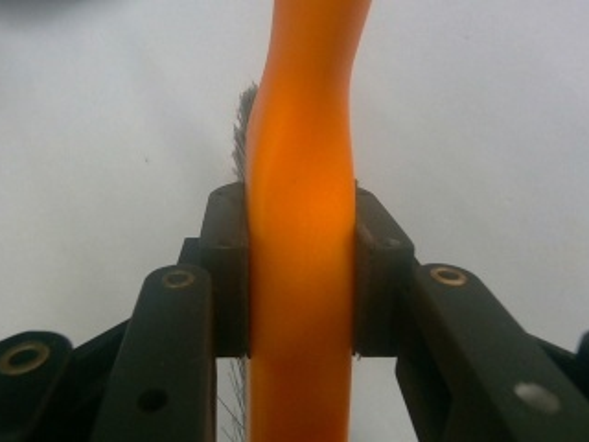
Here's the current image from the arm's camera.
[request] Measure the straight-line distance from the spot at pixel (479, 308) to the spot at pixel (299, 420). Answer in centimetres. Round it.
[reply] approx 4 centimetres
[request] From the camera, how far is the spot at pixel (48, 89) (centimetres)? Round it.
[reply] I'd estimate 24 centimetres.
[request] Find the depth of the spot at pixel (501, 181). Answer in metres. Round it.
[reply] I'd say 0.23 metres.
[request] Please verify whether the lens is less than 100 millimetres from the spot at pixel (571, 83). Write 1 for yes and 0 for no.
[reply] 0
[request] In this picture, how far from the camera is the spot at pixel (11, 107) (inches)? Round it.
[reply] 9 inches from the camera.
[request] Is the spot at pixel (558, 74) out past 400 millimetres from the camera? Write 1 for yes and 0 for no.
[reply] 0
